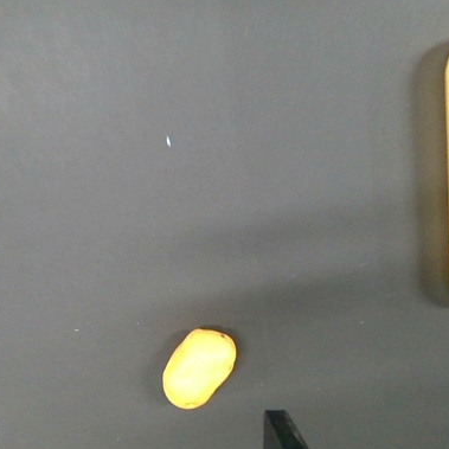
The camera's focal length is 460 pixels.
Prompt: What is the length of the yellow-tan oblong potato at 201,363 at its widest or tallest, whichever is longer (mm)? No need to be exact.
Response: 91 millimetres

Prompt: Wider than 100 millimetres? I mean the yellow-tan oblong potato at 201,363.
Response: No

